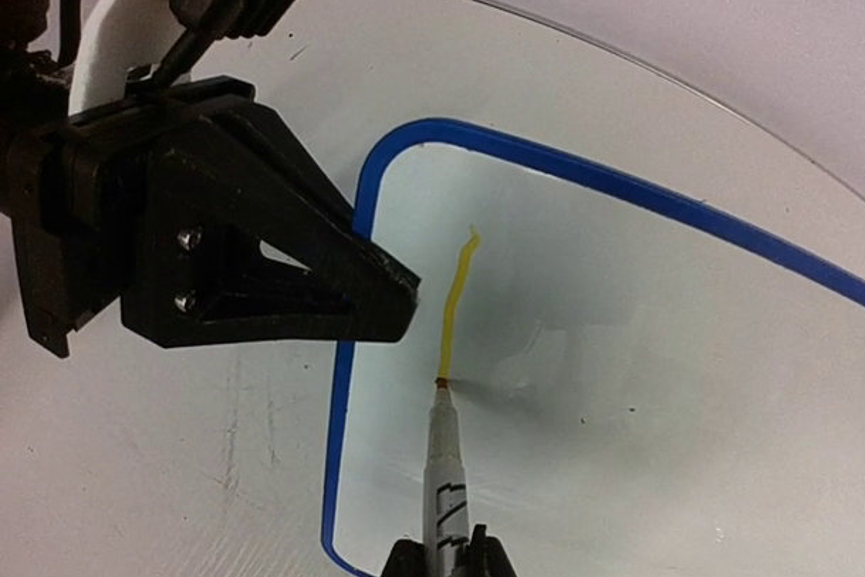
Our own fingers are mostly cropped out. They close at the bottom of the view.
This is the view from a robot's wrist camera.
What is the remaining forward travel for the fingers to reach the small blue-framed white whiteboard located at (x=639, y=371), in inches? Close to 1.8 in.
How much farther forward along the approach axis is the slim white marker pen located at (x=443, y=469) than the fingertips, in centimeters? Still 2.2 cm.
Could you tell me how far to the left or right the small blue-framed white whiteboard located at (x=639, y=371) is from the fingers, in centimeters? About 5.1 cm right.
